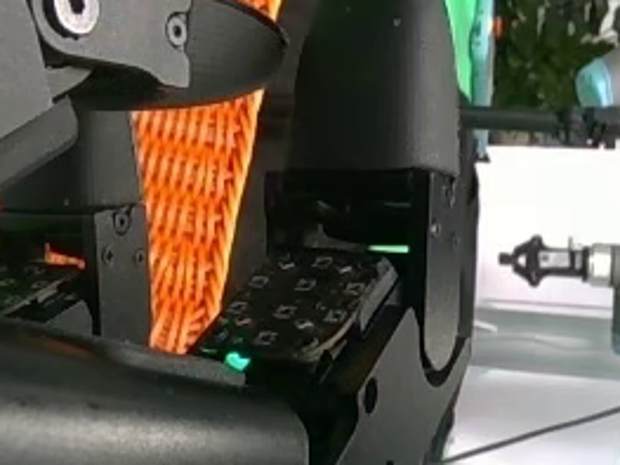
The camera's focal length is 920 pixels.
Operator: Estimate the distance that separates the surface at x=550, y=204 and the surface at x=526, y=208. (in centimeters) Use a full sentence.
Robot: The surface at x=550, y=204 and the surface at x=526, y=208 are 6 cm apart.
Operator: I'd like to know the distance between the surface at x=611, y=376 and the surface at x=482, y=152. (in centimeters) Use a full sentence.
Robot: Between the surface at x=611, y=376 and the surface at x=482, y=152, the distance is 56 cm.
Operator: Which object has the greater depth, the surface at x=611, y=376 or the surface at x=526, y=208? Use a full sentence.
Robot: For the surface at x=611, y=376 versus the surface at x=526, y=208, the deeper object is the surface at x=526, y=208.
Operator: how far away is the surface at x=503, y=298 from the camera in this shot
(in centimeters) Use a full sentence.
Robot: The estimated depth of the surface at x=503, y=298 from the camera is 167 cm.
